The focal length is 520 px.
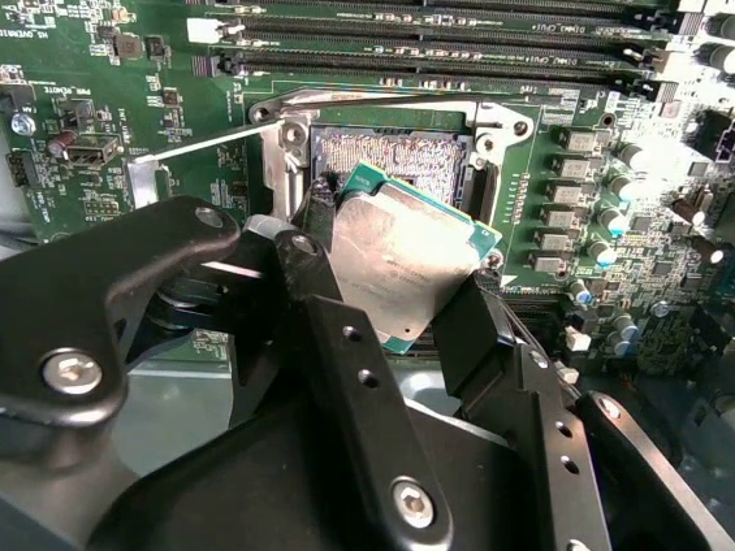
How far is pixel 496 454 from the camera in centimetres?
9.0

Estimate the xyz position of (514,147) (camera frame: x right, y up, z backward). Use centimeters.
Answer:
(5.5, 4.8, -19.4)

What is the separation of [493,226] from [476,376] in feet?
0.323

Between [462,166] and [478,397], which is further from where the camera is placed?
[462,166]

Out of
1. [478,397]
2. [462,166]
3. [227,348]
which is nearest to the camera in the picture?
[478,397]

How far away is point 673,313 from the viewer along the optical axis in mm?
237

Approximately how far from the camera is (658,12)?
163 millimetres

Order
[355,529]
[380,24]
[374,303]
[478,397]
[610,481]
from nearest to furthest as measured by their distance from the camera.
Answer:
[355,529] → [610,481] → [478,397] → [374,303] → [380,24]

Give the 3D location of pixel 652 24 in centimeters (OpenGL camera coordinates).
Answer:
(9.1, 8.0, -16.4)

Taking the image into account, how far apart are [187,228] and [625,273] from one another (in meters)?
0.193

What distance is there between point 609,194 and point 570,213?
0.019m

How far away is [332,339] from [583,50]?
5.80 inches

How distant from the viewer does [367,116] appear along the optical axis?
0.185m

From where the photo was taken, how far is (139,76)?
7.00 inches

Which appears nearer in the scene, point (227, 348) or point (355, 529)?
point (355, 529)

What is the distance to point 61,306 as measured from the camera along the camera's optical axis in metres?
0.071

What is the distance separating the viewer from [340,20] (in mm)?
167

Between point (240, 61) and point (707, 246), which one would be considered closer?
point (240, 61)

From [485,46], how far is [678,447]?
0.180m

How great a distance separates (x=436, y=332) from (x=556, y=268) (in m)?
0.089

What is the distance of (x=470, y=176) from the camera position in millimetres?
197

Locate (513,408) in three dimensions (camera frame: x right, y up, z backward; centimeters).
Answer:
(2.9, -2.7, -10.4)

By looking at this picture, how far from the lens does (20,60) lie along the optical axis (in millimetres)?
174
